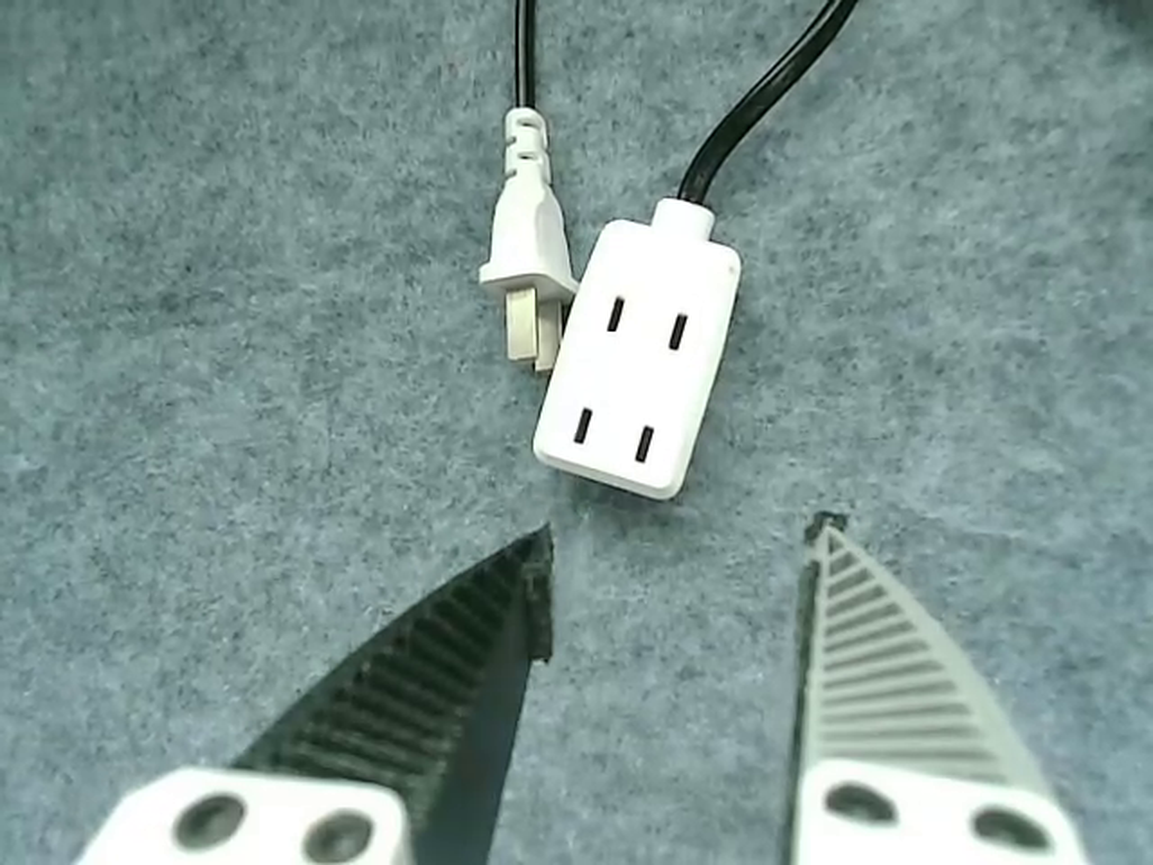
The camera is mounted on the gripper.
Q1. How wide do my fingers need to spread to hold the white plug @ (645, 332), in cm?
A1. 2.9 centimetres.

